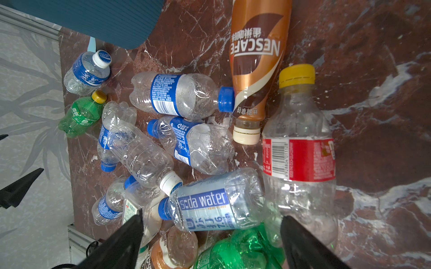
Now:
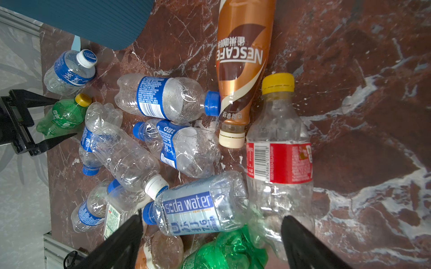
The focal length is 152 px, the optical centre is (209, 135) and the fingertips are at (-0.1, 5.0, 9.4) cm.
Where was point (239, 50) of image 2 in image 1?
[254, 42]
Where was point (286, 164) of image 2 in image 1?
[307, 161]
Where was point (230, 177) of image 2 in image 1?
[245, 174]
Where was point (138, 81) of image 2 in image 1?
[151, 79]
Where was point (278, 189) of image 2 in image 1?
[298, 187]
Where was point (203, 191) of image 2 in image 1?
[218, 188]
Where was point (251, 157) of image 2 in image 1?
[269, 154]
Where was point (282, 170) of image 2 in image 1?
[302, 167]
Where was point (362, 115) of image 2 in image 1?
[393, 107]
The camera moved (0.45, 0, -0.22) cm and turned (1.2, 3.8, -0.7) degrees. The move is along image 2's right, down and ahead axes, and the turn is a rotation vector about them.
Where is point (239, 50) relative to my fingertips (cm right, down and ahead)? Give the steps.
In image 1: (254, 42)
Lens distortion: small
Corrected for the turn = (254, 42) rotated by (-1.2, -3.8, 0.7) degrees = (244, 48)
Disparity in x = 244 - 239 = 5 px, too small to triangulate
Depth by eye ≈ 14.7 cm
Right of the camera ≈ 2.8 cm
Down from the camera ≈ -7.8 cm
From the fingertips = (right, down, depth) - fingertips = (2.8, -7.8, 14.7) - (-0.1, 5.0, 9.4) = (2.9, -12.8, 5.3) cm
Between the fingers? no
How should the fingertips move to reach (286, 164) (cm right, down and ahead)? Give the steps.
In image 1: (307, 161)
Lens distortion: small
Corrected for the turn = (307, 161) rotated by (-1.2, -3.8, 0.7) degrees = (293, 164)
Disparity in x = 293 - 286 = 7 px, too small to triangulate
Depth by eye ≈ 12.5 cm
Right of the camera ≈ 6.3 cm
Down from the camera ≈ 2.2 cm
From the fingertips = (right, down, depth) - fingertips = (6.3, 2.2, 12.5) - (-0.1, 5.0, 9.4) = (6.4, -2.8, 3.1) cm
Between the fingers? no
